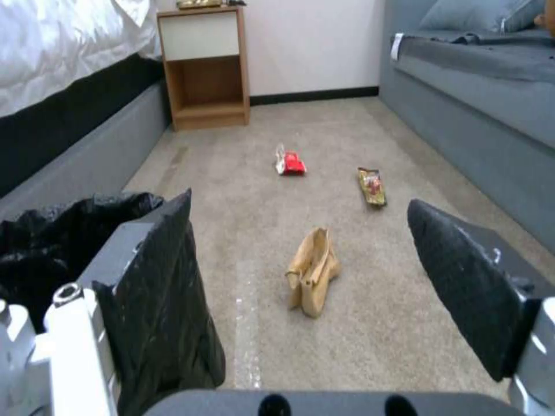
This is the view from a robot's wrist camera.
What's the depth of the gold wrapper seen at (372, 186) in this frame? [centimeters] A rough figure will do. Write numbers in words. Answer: ninety-six centimetres
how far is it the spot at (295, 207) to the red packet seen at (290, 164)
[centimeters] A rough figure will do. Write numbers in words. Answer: twenty centimetres
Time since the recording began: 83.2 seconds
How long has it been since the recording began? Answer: 83.2 seconds
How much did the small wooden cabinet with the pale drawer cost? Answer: The photo can't tell me what the cabinet cost.
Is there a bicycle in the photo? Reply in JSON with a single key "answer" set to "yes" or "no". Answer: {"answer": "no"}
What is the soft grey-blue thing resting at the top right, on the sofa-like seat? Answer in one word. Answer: Pillow
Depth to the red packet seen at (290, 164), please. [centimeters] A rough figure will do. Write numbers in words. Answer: one hundred six centimetres
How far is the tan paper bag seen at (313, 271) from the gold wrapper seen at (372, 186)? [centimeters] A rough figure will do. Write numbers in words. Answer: forty-three centimetres
